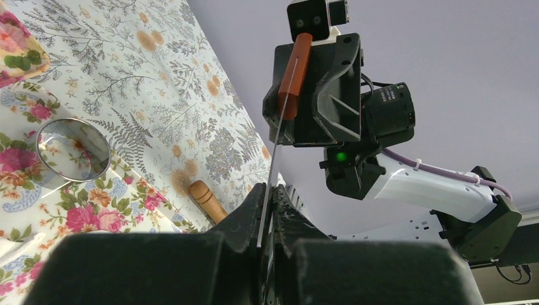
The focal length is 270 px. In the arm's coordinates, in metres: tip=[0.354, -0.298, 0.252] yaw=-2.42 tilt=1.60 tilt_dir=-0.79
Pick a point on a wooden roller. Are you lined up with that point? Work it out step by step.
Wooden roller: at (201, 193)
Where the gripper would land, going straight down: (39, 273)
Error right in the image ≈ 0.146 m
Error up in the image ≈ 0.171 m
Image right, in the arm's axes = (cos(yaw), sin(yaw)) = (cos(-2.42), sin(-2.42)) = (-0.751, -0.661)
Image up, in the arm's axes = (-sin(yaw), cos(yaw)) = (0.661, -0.751)
Move = error right · image right + error up · image up = 0.146 · (-0.751, -0.661) + 0.171 · (0.661, -0.751) = (0.003, -0.225) m
Target = tip + move = (0.354, -0.298) + (0.003, -0.225) = (0.357, -0.523) m
Length of the move = √(0.003² + (-0.225)²) = 0.225 m
Lined up (within 0.02 m)? 0.225 ≥ 0.02, so no
